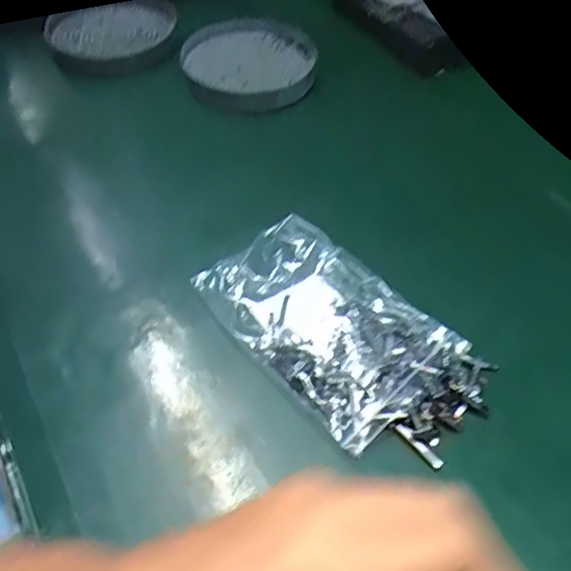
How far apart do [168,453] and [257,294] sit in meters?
0.101

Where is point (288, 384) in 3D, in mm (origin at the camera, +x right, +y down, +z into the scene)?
(2, 52, 304)

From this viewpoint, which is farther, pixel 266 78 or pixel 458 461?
pixel 266 78

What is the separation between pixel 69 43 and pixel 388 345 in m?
0.416

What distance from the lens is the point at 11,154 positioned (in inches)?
28.10

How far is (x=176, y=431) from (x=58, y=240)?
79.8cm

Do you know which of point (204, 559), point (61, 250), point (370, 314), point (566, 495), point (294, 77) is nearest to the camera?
point (204, 559)

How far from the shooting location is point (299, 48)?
51.5cm

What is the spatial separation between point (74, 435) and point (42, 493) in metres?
0.030

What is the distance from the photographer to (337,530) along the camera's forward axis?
0.155m

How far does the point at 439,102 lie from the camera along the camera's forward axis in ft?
1.775

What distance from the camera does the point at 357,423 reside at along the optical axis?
0.285 m

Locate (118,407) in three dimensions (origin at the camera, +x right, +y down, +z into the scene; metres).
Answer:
(-0.088, 0.064, 0.303)

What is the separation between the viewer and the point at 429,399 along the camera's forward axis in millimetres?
298

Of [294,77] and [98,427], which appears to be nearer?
[98,427]

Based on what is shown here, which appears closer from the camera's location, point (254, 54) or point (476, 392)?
point (476, 392)

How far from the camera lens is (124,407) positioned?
0.992 ft

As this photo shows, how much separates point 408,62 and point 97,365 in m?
0.382

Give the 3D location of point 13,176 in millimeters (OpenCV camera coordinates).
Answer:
(-359, -143, 760)

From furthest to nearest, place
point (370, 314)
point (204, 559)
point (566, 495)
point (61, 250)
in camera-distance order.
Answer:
1. point (61, 250)
2. point (370, 314)
3. point (566, 495)
4. point (204, 559)

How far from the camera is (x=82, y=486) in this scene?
27.8 centimetres

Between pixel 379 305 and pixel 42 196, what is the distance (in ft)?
2.318

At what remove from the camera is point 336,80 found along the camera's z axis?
0.499 metres
